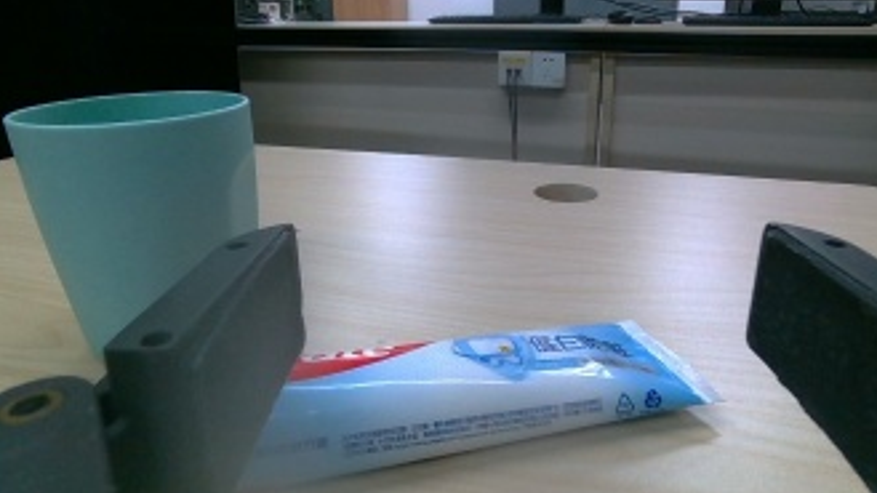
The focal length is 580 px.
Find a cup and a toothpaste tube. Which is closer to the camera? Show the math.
Cup: at (137, 171), depth ≈ 20.1 cm
Toothpaste tube: at (387, 406), depth ≈ 17.4 cm
Depths: 17.4 < 20.1
Closer: toothpaste tube
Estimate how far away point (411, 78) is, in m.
1.533
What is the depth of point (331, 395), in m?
0.172
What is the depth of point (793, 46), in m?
0.986
